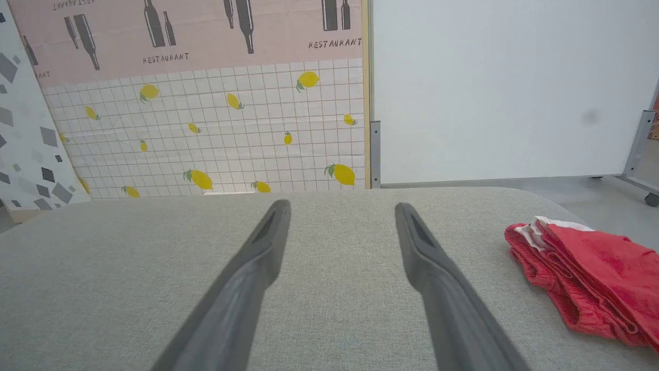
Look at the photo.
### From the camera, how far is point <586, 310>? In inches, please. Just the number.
8.5

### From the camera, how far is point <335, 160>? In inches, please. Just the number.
39.7

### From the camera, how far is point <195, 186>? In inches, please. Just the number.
44.0

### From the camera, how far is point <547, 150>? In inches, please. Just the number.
42.0

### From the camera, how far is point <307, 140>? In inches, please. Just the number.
39.0

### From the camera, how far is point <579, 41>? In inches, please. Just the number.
35.4

